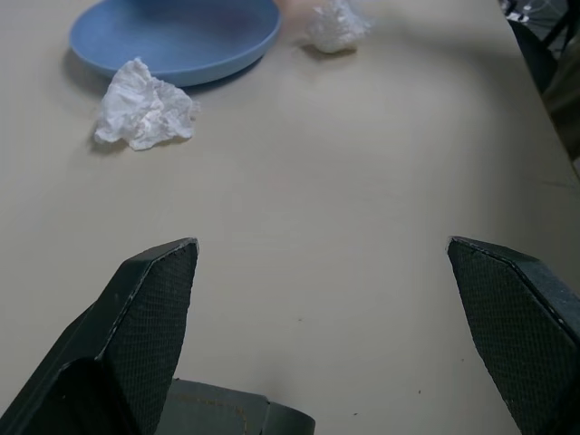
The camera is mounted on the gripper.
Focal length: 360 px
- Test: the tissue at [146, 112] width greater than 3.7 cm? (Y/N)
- Y
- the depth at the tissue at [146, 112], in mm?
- 253 mm from the camera.
